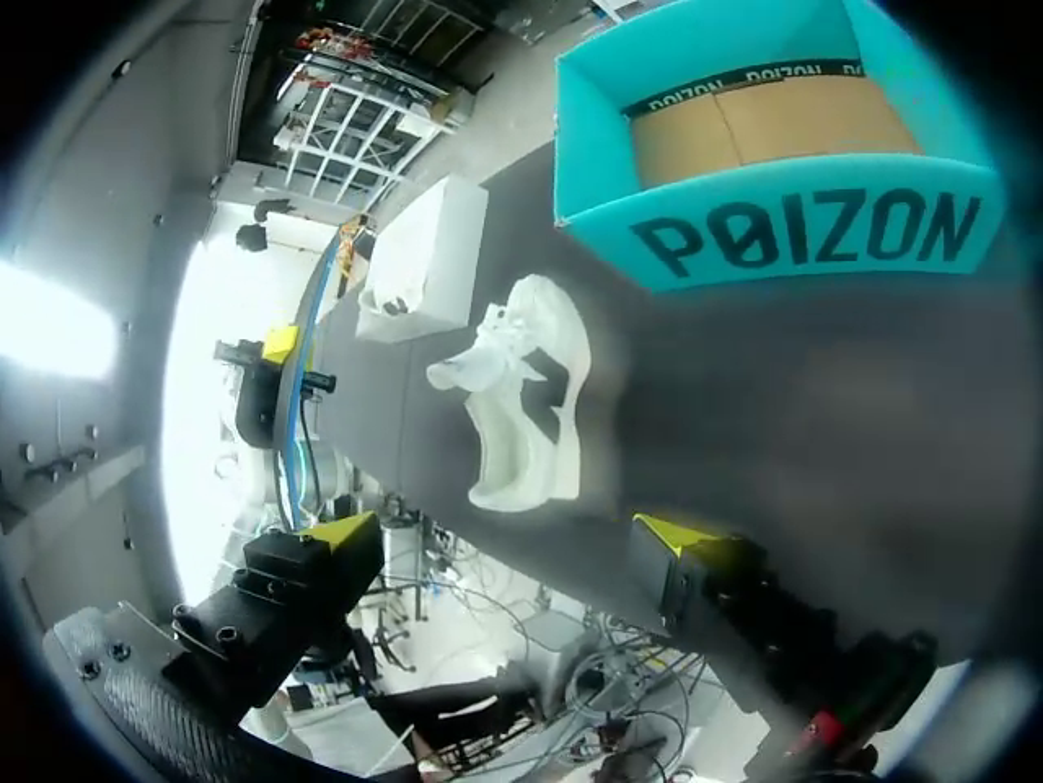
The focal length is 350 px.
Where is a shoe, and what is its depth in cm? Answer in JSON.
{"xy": [522, 392], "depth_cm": 36.1}
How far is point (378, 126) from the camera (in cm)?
262.2
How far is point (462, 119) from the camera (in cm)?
255.8
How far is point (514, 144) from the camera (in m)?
1.968
